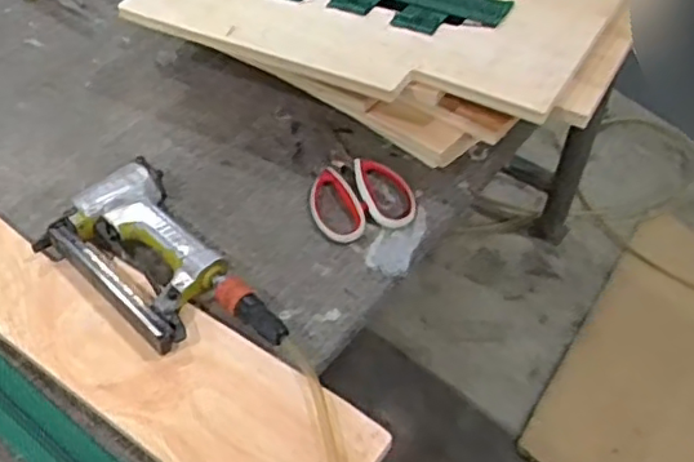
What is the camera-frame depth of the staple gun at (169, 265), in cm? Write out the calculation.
Opposite edges: (100, 180), (275, 346)
Actual span across the line of sight: about 22.5 cm
Apparent span = sqrt((275 - 100)^2 + (346 - 180)^2) = 241 px
Focal length: about 720 px
Depth = focal length * actual span / apparent span = 720 * 22.5 / 241 = 67.2 cm
